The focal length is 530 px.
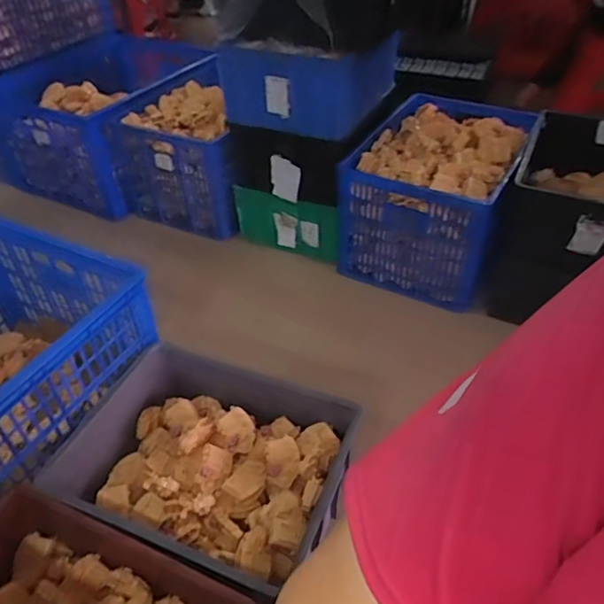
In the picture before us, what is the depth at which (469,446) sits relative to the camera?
0.728 feet

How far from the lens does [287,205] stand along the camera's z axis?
69.76 inches

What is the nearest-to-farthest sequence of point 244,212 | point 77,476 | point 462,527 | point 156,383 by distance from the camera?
point 462,527 < point 77,476 < point 156,383 < point 244,212

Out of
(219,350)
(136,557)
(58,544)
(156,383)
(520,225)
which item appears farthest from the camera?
(219,350)

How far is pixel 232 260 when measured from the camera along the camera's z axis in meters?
1.92

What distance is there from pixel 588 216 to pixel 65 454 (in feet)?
4.47

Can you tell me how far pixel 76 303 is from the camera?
136.4cm

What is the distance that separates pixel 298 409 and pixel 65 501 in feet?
1.67

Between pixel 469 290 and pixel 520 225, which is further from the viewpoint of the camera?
pixel 469 290

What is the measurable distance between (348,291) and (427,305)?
0.28 m

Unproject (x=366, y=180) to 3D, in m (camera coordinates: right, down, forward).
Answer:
(0.191, -0.361, 1.567)

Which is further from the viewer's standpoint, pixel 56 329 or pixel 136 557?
pixel 56 329

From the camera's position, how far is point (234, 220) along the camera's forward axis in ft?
6.23

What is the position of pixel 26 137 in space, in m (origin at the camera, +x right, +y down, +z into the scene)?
(-1.067, -0.636, 2.042)

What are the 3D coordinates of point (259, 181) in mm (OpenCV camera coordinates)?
(-140, -402, 1754)

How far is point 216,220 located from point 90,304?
708mm

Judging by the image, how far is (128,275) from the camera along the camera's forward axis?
1.15 metres

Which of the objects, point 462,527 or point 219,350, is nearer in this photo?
point 462,527

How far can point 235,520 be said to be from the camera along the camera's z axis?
1038 mm

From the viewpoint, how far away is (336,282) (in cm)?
186.5

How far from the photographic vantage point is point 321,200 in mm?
1718

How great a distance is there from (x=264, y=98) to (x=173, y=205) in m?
0.54

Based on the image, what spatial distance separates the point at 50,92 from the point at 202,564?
2.04 meters
